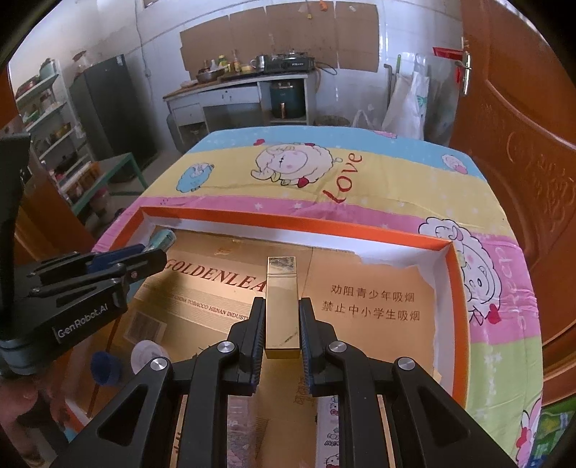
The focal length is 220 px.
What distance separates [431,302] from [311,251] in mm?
106

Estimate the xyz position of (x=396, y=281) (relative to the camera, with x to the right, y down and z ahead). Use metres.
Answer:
(0.086, 0.026, 0.153)

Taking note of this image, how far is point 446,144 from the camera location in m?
0.968

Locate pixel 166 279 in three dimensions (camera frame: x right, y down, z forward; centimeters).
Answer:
(-10.4, 2.9, 17.6)

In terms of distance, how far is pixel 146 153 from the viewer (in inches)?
85.02

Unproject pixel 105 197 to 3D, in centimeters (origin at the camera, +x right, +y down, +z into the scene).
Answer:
(-155.6, -42.9, 144.3)

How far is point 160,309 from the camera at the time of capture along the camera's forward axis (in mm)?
157

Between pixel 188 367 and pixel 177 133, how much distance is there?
90.59 inches

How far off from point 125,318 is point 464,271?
1.009ft

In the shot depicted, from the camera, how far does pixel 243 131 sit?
15.32 inches

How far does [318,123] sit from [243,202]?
166.3 centimetres

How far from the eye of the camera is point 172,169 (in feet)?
1.077

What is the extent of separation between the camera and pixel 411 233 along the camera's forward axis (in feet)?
0.473

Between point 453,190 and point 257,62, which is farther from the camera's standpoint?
point 257,62

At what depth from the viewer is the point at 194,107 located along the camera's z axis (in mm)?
1420

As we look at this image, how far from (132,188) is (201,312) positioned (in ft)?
7.408

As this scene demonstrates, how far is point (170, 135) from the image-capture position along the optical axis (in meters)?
2.188

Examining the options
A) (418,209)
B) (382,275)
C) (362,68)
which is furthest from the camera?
(362,68)

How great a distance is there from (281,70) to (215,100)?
1.813ft

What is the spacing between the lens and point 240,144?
0.346m

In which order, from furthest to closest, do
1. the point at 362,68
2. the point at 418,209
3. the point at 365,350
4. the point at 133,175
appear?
the point at 133,175 > the point at 362,68 > the point at 418,209 > the point at 365,350

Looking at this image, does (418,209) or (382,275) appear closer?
(382,275)

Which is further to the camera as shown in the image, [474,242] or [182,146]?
[182,146]
